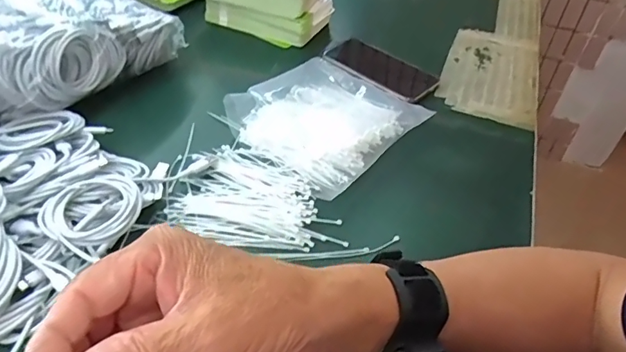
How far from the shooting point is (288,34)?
0.687 m

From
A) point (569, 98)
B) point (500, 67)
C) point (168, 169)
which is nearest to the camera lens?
point (168, 169)

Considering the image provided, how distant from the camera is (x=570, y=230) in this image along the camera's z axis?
165.4 cm

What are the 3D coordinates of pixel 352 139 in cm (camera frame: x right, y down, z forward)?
(4.4, -4.1, 52.9)

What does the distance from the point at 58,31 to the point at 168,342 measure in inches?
16.22

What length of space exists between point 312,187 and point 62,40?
29.9cm

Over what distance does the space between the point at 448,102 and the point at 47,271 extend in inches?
19.15

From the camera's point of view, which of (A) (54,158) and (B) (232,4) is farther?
(B) (232,4)

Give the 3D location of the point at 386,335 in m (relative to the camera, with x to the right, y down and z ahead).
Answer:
(0.042, 0.091, 0.271)

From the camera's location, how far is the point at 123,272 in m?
0.216

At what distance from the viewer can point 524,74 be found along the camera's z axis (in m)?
0.659

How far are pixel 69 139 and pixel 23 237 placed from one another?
12.6 cm

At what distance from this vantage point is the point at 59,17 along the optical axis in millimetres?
496

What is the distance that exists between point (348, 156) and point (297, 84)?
15.0cm

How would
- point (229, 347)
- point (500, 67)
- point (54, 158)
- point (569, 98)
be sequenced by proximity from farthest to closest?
point (569, 98) > point (500, 67) > point (54, 158) > point (229, 347)

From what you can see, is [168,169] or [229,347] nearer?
[229,347]

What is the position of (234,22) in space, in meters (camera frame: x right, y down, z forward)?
(-0.118, -0.231, 0.716)

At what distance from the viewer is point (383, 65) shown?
0.662m

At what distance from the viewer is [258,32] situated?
0.710 meters

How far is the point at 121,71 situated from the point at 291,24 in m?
0.238

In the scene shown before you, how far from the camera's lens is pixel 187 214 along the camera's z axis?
0.466 metres

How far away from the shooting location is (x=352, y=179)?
500mm

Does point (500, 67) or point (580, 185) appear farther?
point (580, 185)
